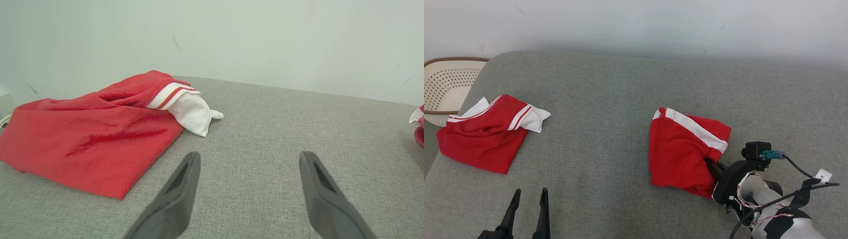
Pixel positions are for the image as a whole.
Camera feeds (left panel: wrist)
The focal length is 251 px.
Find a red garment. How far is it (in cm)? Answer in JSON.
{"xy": [93, 131], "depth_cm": 22.0}
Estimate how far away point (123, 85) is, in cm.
25.7
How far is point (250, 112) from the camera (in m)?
0.341
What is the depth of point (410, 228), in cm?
20.1
